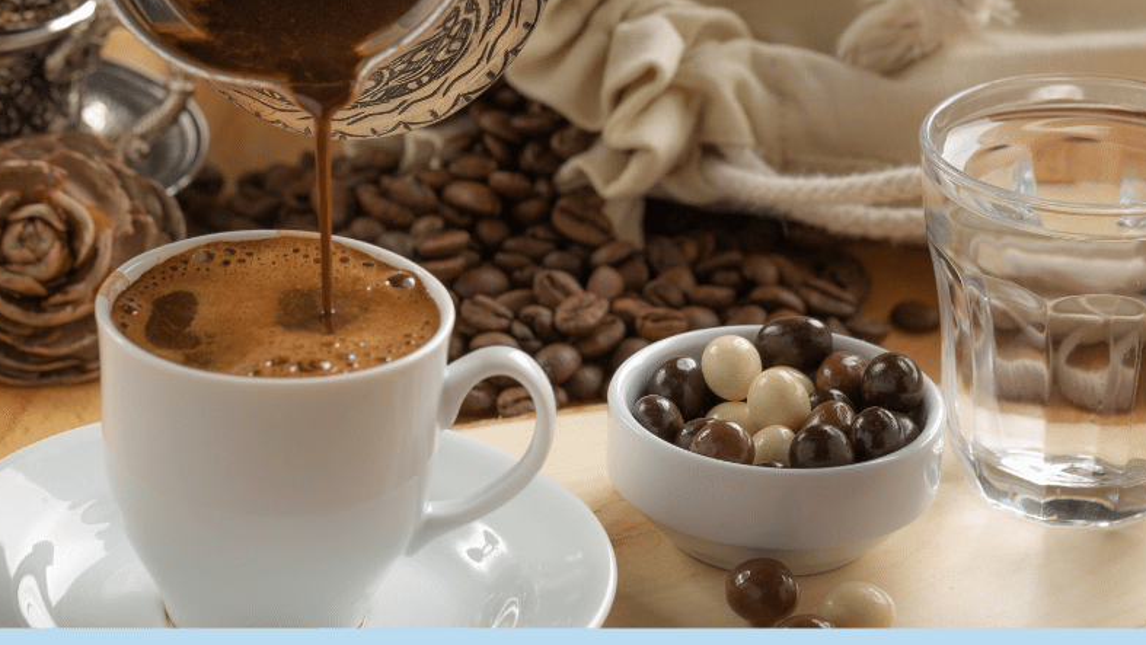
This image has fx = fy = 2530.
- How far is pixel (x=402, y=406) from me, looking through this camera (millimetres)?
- About 426 millimetres from the camera.
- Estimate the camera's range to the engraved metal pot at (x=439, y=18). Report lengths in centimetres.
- I'd estimate 46 centimetres.
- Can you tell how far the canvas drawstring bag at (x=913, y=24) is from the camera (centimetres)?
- I'd estimate 58 centimetres.
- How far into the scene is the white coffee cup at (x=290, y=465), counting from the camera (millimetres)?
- Depth: 420 millimetres.
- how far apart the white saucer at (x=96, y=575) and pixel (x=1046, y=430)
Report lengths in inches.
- My estimate is 7 inches.
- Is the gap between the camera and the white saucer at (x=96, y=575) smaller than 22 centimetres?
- no
